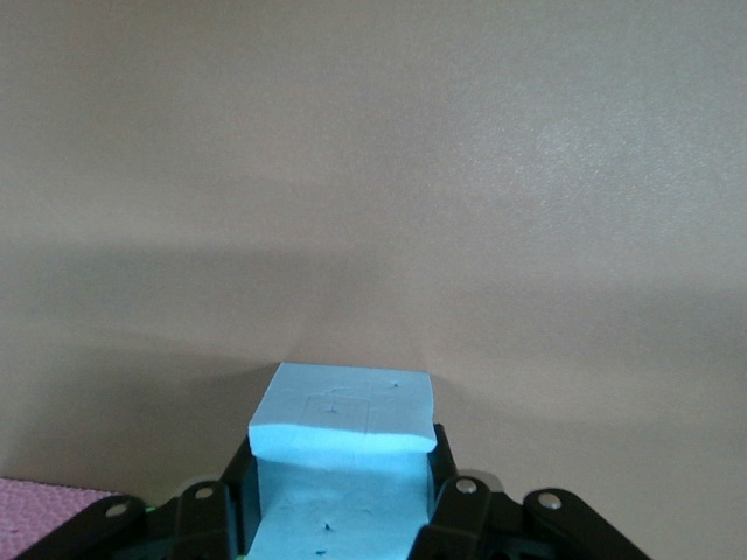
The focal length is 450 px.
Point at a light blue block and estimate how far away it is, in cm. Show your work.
Pixel: (343, 438)
Endpoints: (258, 461), (426, 461)
Apparent size = 426 - 258 = 168 px
Real size ≈ 4.9 cm
Distance from the camera = focal length * real size / apparent size = 450 * 4.9 / 168 = 13.1 cm
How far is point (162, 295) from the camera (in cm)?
18.2
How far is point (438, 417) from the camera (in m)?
0.189
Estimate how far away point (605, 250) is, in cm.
17.9
